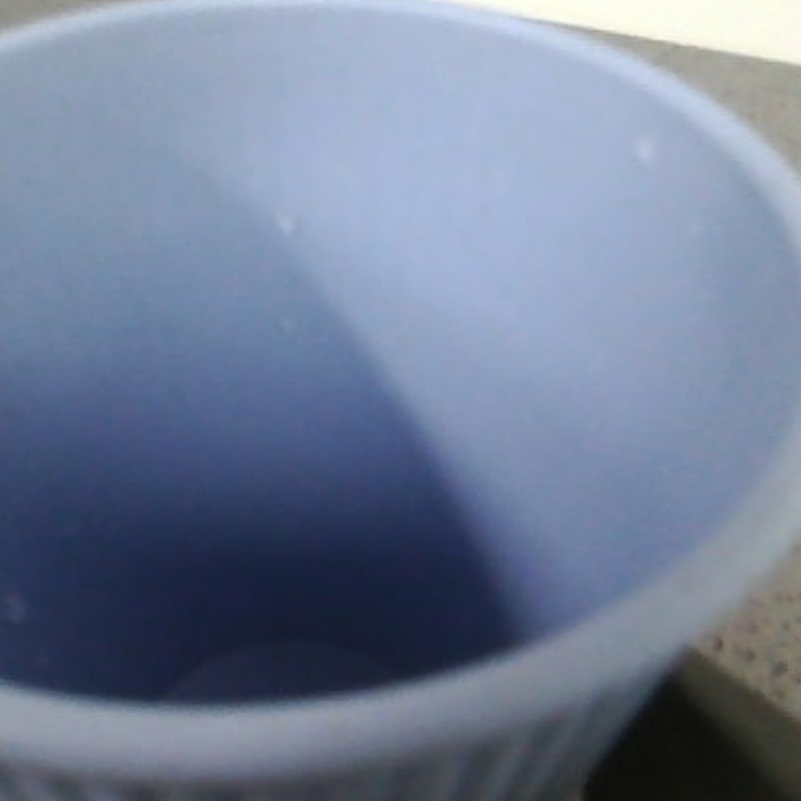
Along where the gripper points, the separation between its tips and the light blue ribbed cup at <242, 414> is 18 mm.
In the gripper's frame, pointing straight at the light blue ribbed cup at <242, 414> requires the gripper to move up.
